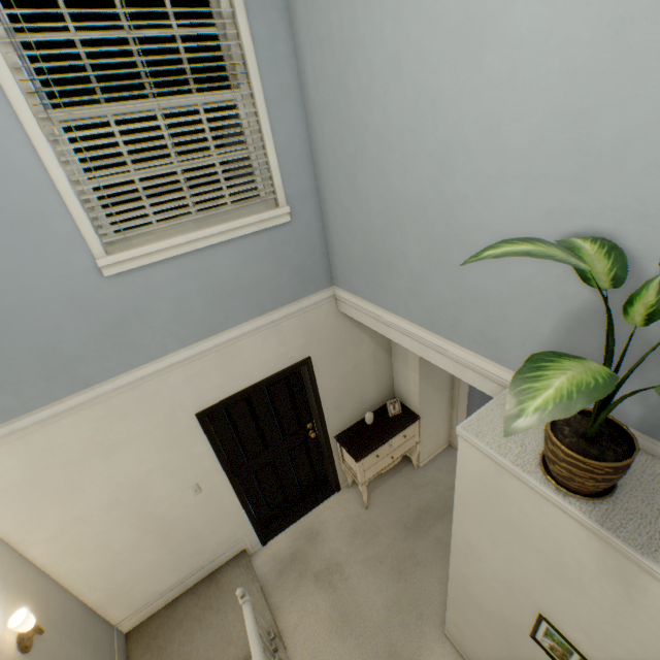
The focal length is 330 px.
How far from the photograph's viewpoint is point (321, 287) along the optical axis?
117 inches

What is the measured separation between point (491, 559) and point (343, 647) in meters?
2.12

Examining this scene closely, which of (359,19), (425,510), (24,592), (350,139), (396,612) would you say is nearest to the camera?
(359,19)

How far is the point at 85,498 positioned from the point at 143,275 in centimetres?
177

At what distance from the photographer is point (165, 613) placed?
328 cm

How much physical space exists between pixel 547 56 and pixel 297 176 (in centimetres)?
169

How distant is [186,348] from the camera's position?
2.49 m

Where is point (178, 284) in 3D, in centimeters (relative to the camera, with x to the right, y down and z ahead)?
(-105, -32, 229)

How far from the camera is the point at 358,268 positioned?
258cm

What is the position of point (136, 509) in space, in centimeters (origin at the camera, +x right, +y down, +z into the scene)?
(-162, 151, 277)

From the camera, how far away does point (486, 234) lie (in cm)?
155

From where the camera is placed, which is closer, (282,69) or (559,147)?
(559,147)

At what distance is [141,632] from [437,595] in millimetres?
2873

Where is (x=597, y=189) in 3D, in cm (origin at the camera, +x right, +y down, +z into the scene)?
(92, -48, 114)

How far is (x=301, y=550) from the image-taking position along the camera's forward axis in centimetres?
374

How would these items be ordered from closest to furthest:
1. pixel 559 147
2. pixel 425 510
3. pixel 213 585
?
pixel 559 147
pixel 213 585
pixel 425 510

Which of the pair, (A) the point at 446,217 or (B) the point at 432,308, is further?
(B) the point at 432,308

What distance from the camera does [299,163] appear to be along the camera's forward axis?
245cm

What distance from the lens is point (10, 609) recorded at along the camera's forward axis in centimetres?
207

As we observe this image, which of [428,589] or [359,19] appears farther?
[428,589]

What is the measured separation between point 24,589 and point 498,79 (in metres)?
3.97

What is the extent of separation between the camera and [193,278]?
2.33 meters

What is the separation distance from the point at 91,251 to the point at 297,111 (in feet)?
5.34
